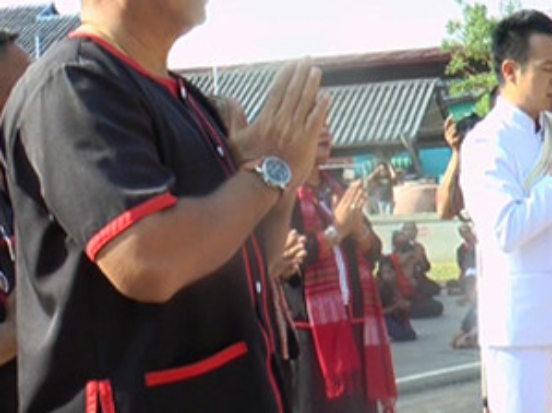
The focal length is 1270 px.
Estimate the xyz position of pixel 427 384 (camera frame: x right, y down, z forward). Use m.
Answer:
(1.18, 1.38, 9.81)

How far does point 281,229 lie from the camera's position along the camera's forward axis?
193 cm

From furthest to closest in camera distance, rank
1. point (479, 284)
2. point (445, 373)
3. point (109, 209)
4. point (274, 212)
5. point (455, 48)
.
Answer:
point (455, 48), point (445, 373), point (479, 284), point (274, 212), point (109, 209)

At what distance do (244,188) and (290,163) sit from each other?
0.33 feet

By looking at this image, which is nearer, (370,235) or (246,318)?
(246,318)

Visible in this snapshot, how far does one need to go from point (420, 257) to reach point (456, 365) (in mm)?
5057

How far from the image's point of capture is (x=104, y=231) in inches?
62.3

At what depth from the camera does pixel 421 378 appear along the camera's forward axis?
1008 cm

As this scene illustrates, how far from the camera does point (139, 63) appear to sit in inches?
71.6

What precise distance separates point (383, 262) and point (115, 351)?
12593 mm

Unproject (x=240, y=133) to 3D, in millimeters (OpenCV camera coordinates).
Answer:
(-49, -102, 1789)

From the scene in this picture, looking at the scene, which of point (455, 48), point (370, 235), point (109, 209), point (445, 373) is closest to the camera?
point (109, 209)

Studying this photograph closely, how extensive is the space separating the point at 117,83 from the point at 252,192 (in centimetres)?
24

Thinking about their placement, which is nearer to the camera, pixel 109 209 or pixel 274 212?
pixel 109 209

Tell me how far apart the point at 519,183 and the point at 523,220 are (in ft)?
0.54

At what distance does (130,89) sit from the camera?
1710 mm

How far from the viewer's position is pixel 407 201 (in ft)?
72.5

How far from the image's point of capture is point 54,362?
5.56 ft

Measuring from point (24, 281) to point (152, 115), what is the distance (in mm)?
308

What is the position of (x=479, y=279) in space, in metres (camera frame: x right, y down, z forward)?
(0.65, 0.23, 4.07)

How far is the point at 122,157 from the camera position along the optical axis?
1618 millimetres

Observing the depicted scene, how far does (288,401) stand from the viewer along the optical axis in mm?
1975

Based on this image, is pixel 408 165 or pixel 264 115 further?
pixel 408 165
